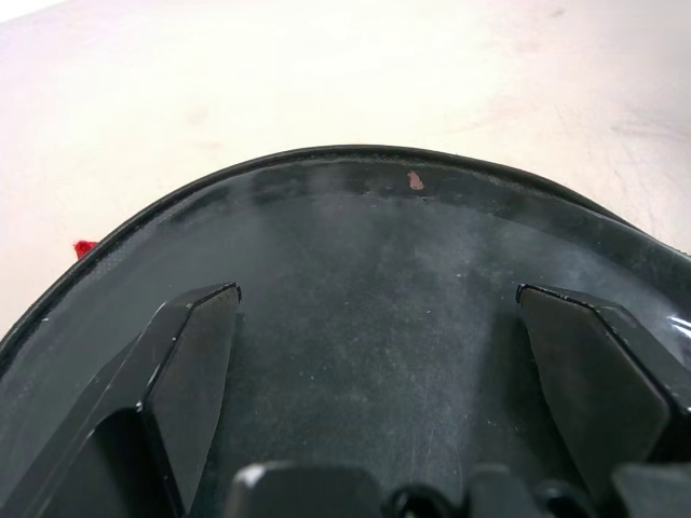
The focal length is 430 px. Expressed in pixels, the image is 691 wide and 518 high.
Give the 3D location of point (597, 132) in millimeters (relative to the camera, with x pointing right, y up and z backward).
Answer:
(97, 50, -163)

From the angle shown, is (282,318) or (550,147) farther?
(550,147)

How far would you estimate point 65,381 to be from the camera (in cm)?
10.2

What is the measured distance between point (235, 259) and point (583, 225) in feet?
0.337

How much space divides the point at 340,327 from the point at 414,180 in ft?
0.197

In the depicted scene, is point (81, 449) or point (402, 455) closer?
point (81, 449)

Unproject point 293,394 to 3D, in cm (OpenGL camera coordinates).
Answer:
(-1.2, -3.1, -9.8)

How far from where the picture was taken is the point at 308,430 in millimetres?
93

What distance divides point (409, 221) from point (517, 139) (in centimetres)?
6.6

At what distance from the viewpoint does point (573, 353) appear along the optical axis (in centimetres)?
8.0

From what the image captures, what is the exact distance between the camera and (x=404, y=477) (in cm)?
8.5

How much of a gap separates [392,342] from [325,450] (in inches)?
1.17

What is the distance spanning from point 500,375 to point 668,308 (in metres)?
0.047

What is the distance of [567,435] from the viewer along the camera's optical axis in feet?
0.263

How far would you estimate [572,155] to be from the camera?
0.155m

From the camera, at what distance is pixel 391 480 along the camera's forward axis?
84 millimetres

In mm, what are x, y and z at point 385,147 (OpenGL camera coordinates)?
(14, 40, -150)

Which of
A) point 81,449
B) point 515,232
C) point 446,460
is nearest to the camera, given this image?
point 81,449

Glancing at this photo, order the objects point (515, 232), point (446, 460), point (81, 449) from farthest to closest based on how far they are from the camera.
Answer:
point (515, 232) → point (446, 460) → point (81, 449)

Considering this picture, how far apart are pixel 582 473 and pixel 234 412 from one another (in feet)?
0.231

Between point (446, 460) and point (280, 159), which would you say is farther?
point (280, 159)

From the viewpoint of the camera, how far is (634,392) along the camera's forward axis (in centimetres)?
6.4

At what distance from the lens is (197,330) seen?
0.077 m
